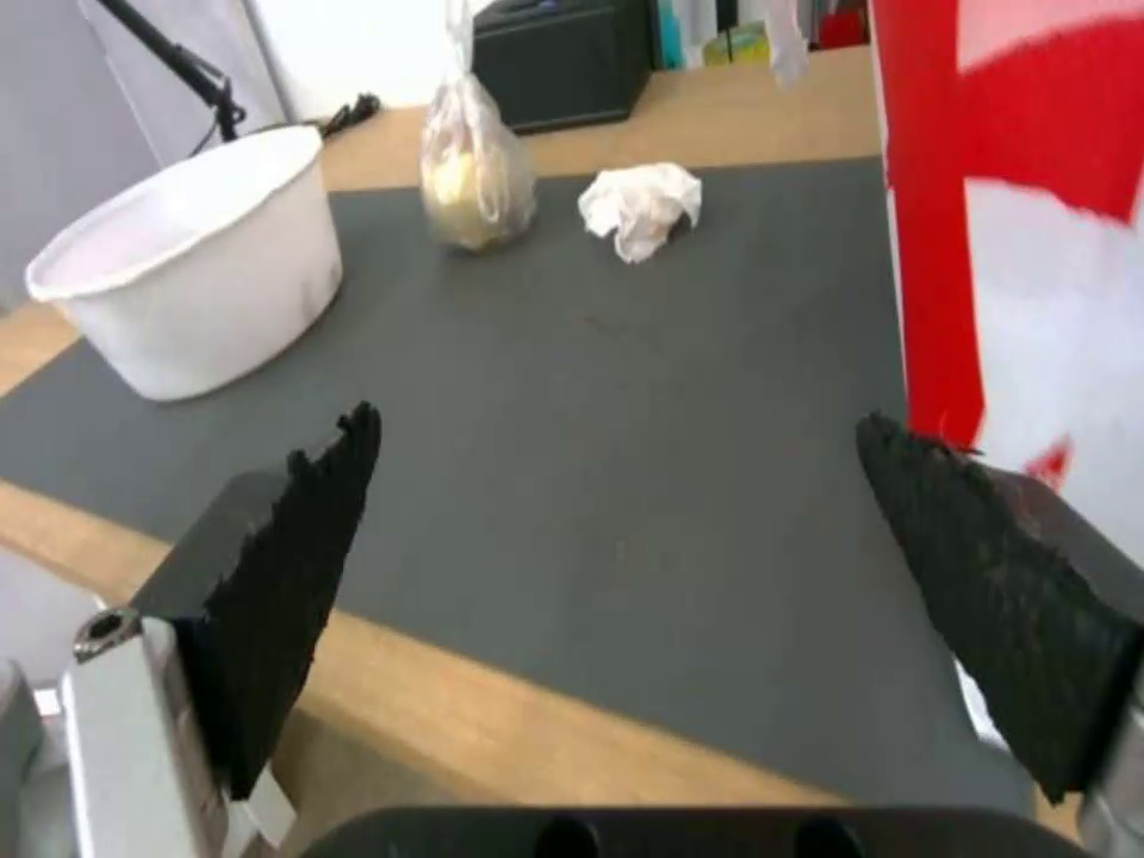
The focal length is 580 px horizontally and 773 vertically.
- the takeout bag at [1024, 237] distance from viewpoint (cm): 13.7
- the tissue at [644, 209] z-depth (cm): 42.3
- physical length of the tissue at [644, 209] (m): 0.085
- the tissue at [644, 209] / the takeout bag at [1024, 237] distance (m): 0.305
